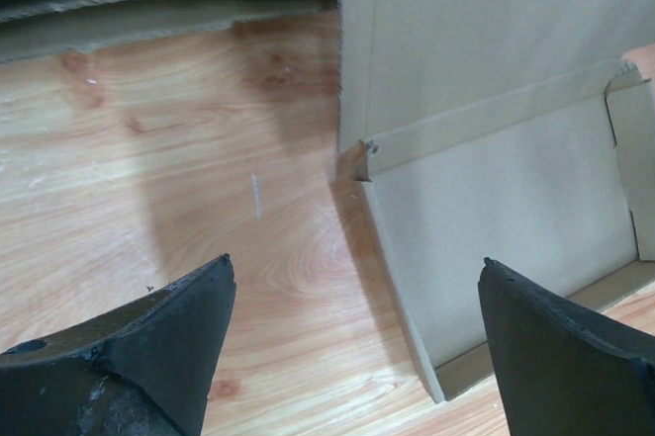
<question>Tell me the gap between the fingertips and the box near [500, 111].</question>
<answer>16.2 cm.</answer>
